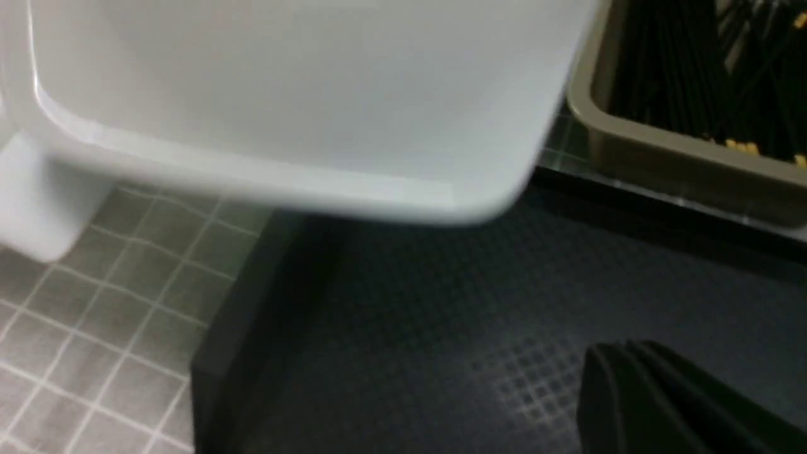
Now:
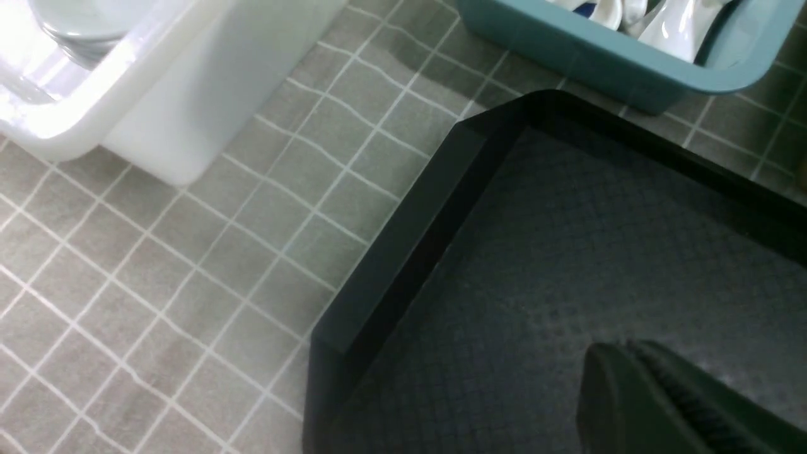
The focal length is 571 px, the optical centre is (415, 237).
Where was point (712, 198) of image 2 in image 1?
[524, 190]
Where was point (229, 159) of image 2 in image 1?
[97, 229]
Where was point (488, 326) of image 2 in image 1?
[356, 329]
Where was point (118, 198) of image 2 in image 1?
out of view
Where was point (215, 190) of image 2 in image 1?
[86, 259]
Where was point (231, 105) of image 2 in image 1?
[92, 177]
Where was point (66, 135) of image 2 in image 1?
out of view
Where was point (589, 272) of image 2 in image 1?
[435, 266]
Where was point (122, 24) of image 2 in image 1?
out of view
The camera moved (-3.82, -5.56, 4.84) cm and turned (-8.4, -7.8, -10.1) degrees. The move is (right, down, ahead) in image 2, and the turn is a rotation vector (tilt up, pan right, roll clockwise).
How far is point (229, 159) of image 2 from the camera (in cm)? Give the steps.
In image 1: (97, 229)
Lens distortion: small
With the camera's turn undone = (97, 229) rotated by (8.4, 7.8, 10.1) degrees = (200, 101)
Shift in y = 101 - 159 = -58 px
Pixels from centre = 101 - 237 = -136 px
Depth = (focal length * move down - pixels from centre * move ahead) / shift = (571 * (-5.56) - (-136) * 4.84) / (-58) = (-3174.76 - (-658.24)) / (-58) = -2516.52 / (-58) = 43.4 cm
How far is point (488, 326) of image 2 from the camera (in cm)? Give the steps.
In image 1: (356, 329)
Lens distortion: small
With the camera's turn undone = (356, 329) rotated by (8.4, 7.8, 10.1) degrees = (426, 240)
Shift in y = 240 - 326 = -86 px
Pixels from centre = 240 - 237 = 3 px
Depth = (focal length * move down - pixels from centre * move ahead) / shift = (571 * (-5.56) - 3 * 4.84) / (-86) = (-3174.76 - 14.52) / (-86) = -3189.28 / (-86) = 37.1 cm
